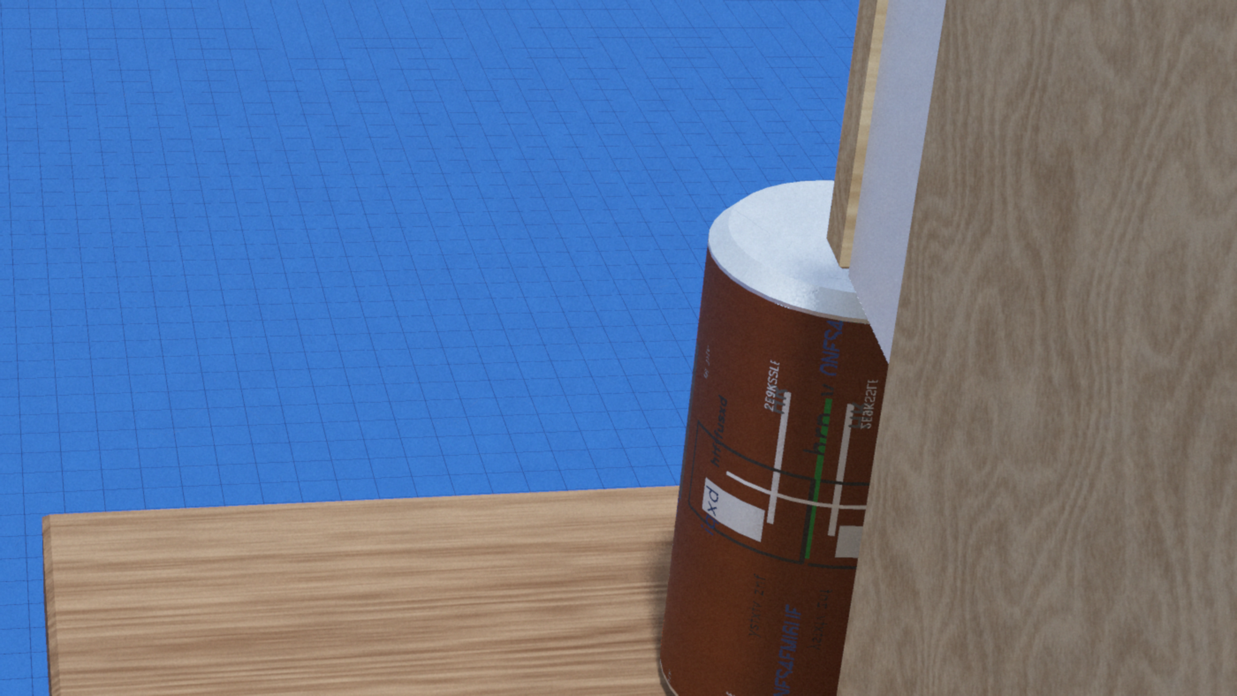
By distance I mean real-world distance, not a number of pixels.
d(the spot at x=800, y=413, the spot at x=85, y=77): 249.6cm
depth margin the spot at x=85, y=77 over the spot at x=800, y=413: 238.6cm
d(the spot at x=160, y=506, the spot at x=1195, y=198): 193.6cm
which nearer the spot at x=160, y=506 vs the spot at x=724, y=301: the spot at x=724, y=301
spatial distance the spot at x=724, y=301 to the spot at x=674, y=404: 182.4cm
